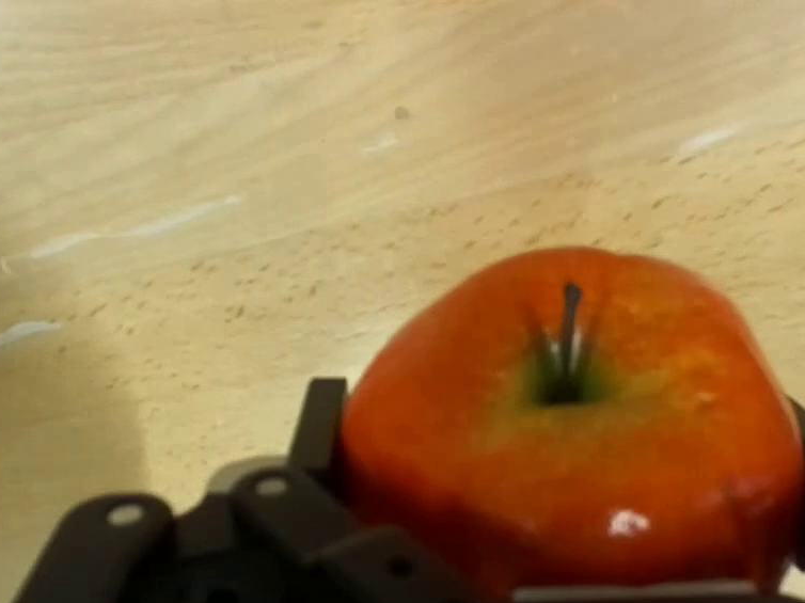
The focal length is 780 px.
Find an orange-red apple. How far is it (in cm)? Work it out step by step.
Position in the image: (567, 426)
Edges: (341, 422), (794, 415)
Size in the image = sqrt((794 - 341)**2 + (422 - 415)**2) = 453 px
Real size ~ 7.3 cm
Distance from the camera = focal length * real size / size in the image = 780 * 7.3 / 453 = 12.6 cm
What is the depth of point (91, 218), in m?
0.234
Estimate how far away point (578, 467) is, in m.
0.112
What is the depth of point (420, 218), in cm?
22.3
